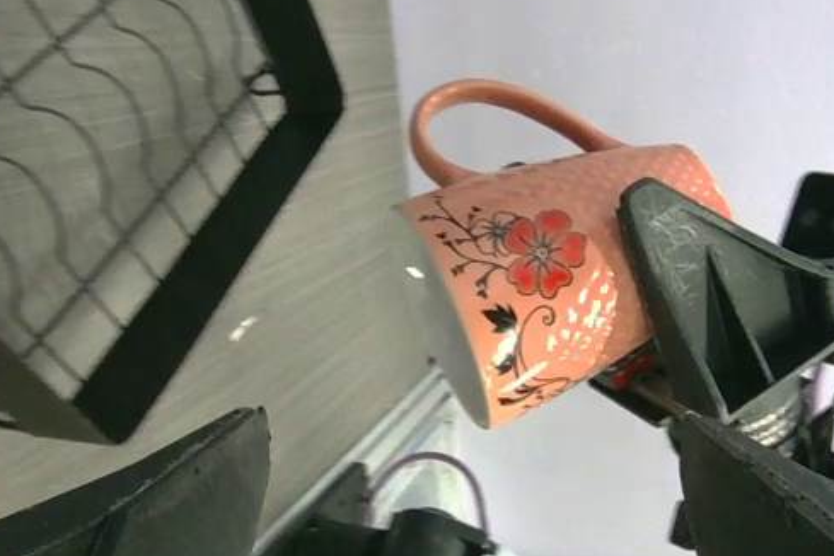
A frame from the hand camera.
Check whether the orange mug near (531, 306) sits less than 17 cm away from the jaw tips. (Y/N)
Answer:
Y
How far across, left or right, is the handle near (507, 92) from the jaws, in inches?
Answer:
0.4 in to the right
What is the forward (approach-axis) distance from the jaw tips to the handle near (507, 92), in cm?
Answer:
15.5 cm
